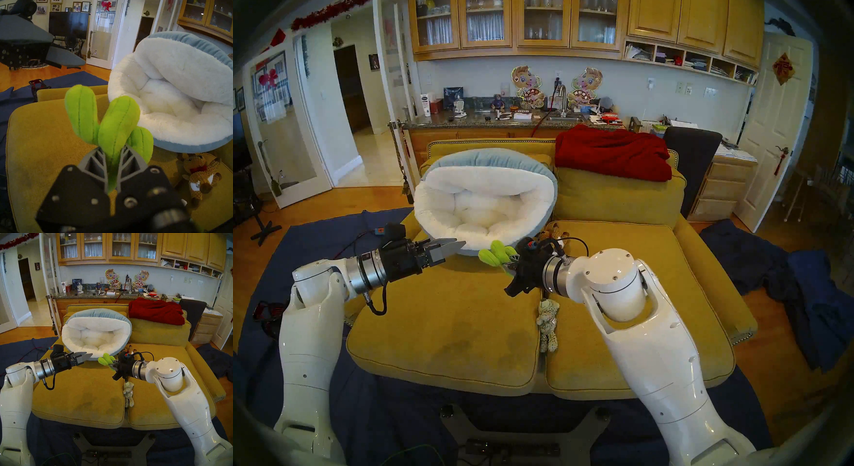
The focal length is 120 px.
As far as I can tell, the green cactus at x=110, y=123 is 4.0 in from the camera.
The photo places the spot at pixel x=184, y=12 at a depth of 50.7 in.
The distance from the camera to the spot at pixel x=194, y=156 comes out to 13.6 in.
